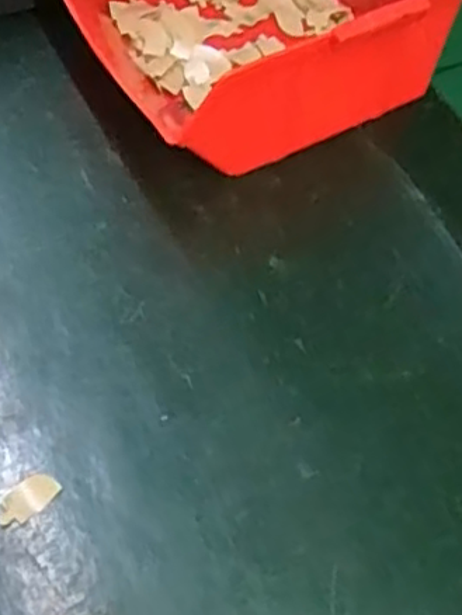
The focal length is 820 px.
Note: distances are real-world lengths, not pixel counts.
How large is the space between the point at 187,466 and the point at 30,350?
0.063 metres

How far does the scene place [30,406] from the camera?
10.18 inches

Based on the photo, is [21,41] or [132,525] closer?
[132,525]

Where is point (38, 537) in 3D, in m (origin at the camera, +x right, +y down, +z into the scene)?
(-0.055, 0.066, 0.239)

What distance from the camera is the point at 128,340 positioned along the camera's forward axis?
0.902ft

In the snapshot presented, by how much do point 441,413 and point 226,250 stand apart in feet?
0.298

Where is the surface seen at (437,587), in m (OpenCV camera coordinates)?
(0.059, 0.080, 0.247)

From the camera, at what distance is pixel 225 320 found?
28.2 cm

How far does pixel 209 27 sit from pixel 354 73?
88mm

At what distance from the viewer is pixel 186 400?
10.45 inches

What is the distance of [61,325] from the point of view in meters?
0.272

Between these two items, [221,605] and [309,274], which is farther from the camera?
[309,274]

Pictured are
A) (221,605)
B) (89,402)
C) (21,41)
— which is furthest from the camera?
(21,41)

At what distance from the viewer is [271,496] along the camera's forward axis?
254 millimetres

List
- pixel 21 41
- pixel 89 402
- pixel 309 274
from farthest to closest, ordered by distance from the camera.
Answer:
pixel 21 41, pixel 309 274, pixel 89 402

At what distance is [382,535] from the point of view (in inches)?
9.92

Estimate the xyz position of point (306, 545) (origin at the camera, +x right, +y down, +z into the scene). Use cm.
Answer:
(2.2, 6.9, 24.7)

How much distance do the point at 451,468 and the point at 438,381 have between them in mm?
29

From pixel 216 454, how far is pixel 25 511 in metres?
0.059

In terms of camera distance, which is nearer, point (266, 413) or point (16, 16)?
point (266, 413)

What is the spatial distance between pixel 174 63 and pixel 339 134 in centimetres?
7.4

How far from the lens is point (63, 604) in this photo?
23.2 cm

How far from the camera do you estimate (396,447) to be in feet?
0.874
